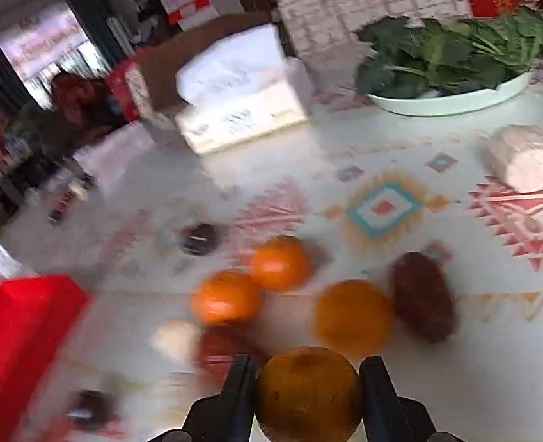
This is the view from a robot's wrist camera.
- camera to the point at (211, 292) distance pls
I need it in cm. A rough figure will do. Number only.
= 21
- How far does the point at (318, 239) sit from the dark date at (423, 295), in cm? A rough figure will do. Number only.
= 10
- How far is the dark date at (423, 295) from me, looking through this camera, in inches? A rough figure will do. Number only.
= 6
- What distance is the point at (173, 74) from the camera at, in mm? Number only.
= 996
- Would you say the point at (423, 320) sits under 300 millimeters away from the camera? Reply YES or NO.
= YES.
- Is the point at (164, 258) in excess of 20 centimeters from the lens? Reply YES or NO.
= YES.
